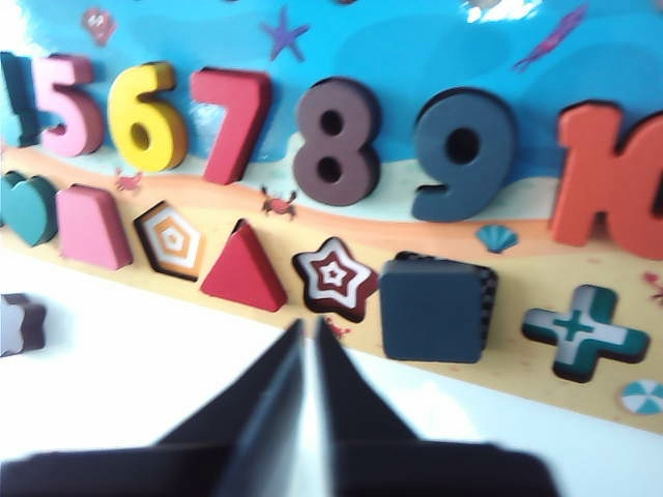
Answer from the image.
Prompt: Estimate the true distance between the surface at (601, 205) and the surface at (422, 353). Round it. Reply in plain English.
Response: Around 0.07m.

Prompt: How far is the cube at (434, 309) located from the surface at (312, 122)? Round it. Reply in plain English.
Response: They're about 0.07m apart.

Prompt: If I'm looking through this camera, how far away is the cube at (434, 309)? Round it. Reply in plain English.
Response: About 0.15m.

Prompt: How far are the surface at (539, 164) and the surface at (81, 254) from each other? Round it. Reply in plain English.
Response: That's roughly 0.19m.

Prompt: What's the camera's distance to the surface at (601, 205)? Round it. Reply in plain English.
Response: 0.12m or so.

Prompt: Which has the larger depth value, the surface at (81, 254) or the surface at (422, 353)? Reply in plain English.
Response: Probably the surface at (81, 254).

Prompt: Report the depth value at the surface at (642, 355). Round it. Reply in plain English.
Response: Depth: 0.14m.

